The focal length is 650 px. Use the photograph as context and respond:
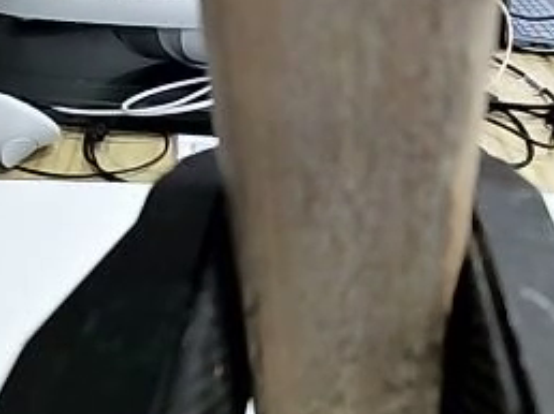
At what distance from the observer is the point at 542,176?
22.95 inches

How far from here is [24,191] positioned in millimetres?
484

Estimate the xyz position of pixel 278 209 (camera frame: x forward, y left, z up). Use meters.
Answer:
(0.062, 0.000, 0.000)

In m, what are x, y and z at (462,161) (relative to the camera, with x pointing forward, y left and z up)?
(0.059, -0.017, 0.004)

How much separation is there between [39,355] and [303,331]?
24mm

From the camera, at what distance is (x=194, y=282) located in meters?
0.065

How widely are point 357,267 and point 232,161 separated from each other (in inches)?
0.62

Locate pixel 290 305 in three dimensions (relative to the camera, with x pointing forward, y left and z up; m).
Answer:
(0.067, -0.002, -0.010)

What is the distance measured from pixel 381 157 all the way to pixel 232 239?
0.89 inches

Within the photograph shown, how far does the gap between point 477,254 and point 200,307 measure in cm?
2.8

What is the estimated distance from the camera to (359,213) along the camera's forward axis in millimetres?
61

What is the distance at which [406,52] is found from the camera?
53 mm

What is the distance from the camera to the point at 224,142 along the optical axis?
61 millimetres

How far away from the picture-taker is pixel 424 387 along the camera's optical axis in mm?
72

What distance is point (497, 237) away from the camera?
0.216 feet

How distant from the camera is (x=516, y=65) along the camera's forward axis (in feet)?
2.527

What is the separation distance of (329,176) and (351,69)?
0.010m
